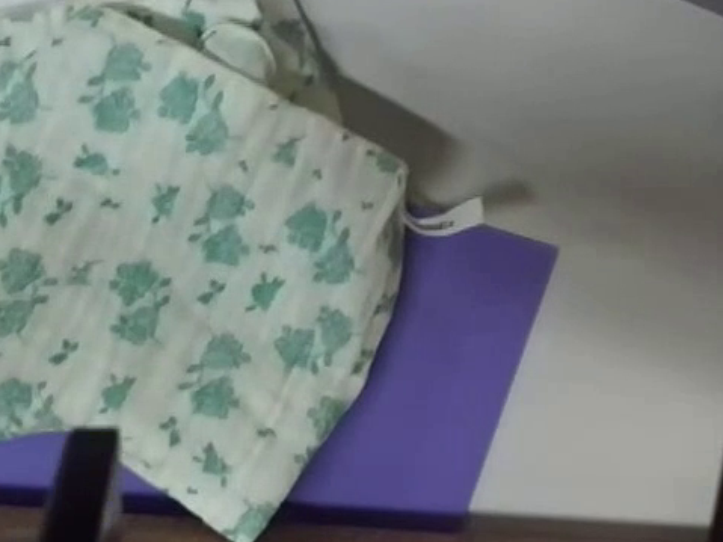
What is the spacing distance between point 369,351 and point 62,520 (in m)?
0.233

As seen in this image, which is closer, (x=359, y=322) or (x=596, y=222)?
(x=359, y=322)

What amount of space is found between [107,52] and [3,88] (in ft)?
0.113

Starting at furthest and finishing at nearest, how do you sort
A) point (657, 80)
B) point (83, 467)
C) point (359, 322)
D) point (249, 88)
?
point (657, 80) > point (359, 322) > point (249, 88) > point (83, 467)

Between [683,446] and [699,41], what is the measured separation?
134 millimetres

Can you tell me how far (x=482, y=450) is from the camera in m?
0.386

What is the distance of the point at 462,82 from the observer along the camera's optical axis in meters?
0.371

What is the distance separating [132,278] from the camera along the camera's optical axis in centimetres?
34.2

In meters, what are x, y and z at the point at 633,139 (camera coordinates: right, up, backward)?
(0.087, 0.042, -0.379)

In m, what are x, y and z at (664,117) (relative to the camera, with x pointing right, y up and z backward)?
(0.096, 0.049, -0.379)

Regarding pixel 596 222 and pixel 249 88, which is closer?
pixel 249 88

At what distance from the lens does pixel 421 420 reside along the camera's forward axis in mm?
382

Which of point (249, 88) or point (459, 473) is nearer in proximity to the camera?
point (249, 88)

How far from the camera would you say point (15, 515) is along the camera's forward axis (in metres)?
0.354

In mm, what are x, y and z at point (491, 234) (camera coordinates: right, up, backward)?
(42, 12, -377)

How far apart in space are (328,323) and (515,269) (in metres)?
0.070

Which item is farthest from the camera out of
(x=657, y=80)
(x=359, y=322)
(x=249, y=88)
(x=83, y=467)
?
(x=657, y=80)

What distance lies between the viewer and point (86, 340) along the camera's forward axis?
336 millimetres

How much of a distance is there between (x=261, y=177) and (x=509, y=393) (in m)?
0.119

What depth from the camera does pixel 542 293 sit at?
38.1 cm

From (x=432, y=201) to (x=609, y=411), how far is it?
9.5 cm

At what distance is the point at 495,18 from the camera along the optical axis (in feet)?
1.214

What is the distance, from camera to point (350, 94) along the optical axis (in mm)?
369
